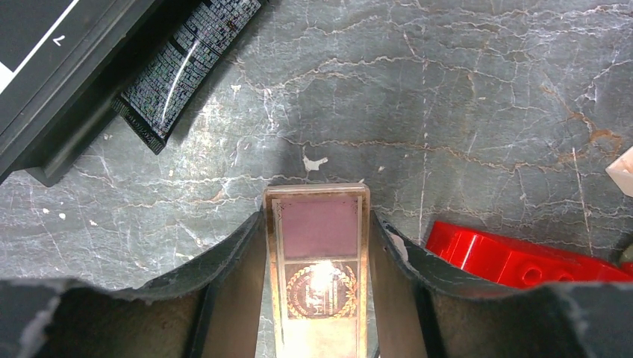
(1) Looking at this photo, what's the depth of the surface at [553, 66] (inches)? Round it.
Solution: 5 inches.
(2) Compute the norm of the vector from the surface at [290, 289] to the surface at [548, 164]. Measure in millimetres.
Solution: 136 millimetres.
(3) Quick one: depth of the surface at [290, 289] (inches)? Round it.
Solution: 6 inches.
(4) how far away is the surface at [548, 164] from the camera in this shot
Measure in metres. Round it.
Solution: 0.15 metres.
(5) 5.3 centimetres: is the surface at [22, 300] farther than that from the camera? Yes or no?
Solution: No.
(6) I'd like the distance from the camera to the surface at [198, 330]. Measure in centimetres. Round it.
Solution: 7 centimetres.
